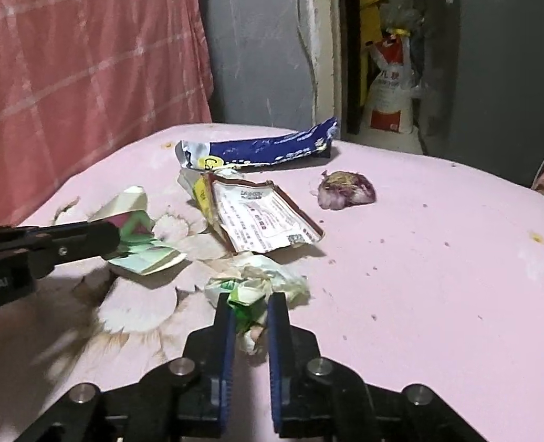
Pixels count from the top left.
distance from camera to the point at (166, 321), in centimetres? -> 14.5
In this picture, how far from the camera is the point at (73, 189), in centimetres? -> 27.3
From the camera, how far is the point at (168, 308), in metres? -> 0.151
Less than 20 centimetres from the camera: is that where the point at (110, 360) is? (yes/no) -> yes
